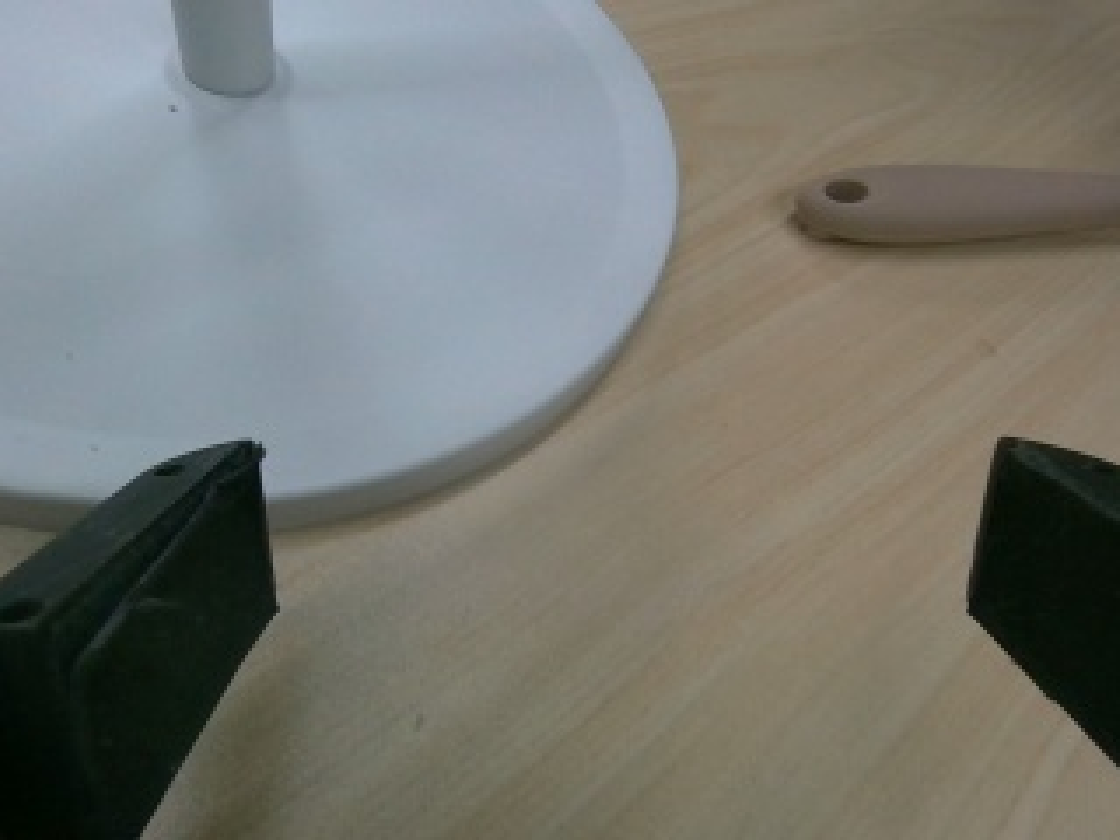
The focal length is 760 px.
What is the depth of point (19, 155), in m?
0.140
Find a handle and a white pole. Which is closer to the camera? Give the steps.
Handle: pixel (897, 204), depth: about 20.2 cm
White pole: pixel (229, 43), depth: about 15.2 cm
Comparison: 15.2 < 20.2
Answer: white pole
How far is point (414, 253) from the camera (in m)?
0.154
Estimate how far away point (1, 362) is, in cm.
12.0
